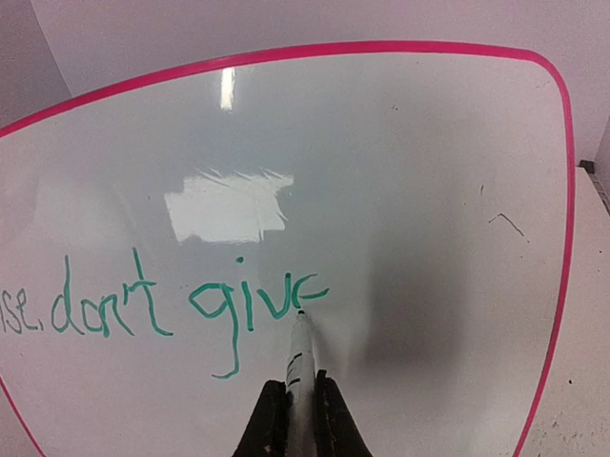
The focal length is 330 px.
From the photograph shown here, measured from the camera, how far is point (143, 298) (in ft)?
0.493

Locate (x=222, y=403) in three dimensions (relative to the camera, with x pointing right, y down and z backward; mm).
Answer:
(-41, 94, -160)

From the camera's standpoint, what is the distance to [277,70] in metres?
0.125

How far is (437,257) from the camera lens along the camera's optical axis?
5.36 inches

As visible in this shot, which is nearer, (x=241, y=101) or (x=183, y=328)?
(x=241, y=101)

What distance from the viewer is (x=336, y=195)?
0.439ft

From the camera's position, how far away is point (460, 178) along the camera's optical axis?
0.129m

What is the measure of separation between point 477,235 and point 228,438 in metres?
0.174

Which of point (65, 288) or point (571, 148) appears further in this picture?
point (65, 288)

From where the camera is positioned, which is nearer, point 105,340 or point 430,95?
point 430,95

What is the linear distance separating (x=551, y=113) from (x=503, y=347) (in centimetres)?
12.1

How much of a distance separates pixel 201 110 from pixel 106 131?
0.166 feet

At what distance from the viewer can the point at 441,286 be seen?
5.45 inches

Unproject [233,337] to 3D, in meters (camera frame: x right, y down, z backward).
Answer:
(-0.030, 0.051, -0.150)

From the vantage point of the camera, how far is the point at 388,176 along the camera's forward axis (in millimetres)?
131

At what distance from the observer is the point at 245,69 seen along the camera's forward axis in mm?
126

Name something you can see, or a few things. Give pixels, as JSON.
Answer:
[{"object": "marker", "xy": [297, 350]}]

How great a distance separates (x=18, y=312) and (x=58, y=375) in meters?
0.051
